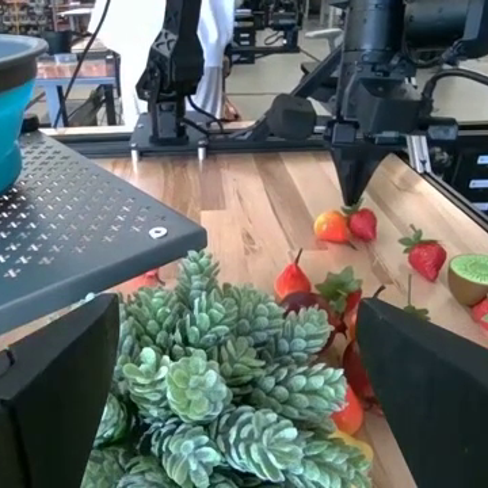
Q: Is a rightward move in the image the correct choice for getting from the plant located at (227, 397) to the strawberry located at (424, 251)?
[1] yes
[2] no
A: 1
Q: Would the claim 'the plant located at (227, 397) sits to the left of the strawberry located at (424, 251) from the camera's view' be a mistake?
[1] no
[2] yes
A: 1
